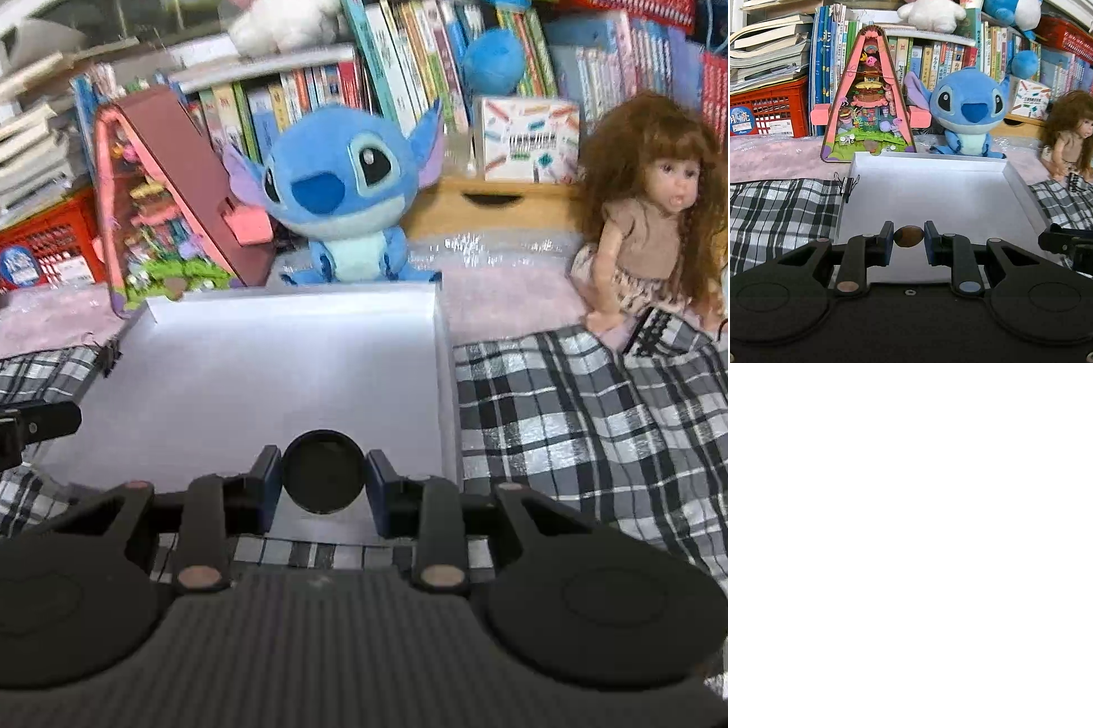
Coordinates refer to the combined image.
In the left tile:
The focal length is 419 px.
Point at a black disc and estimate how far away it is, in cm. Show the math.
Pixel: (324, 470)
Edges: (324, 429), (324, 514)
Size in pixels = 514 - 429 = 85 px
Physical size: about 3.1 cm
Distance = focal length * physical size / size in pixels = 419 * 3.1 / 85 = 15.3 cm
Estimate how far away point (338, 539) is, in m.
0.220
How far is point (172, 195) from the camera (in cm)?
35.3
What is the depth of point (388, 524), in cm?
9.3
